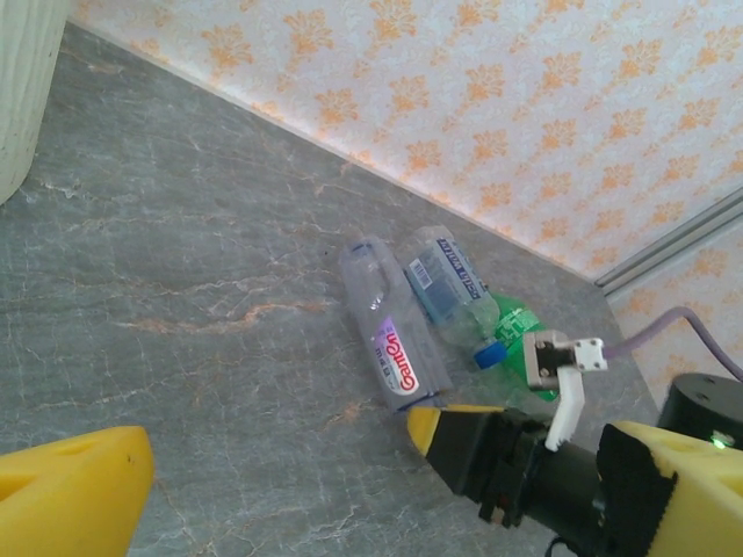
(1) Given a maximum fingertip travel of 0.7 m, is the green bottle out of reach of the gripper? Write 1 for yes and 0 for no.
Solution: 0
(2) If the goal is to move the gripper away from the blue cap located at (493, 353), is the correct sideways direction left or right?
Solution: Left.
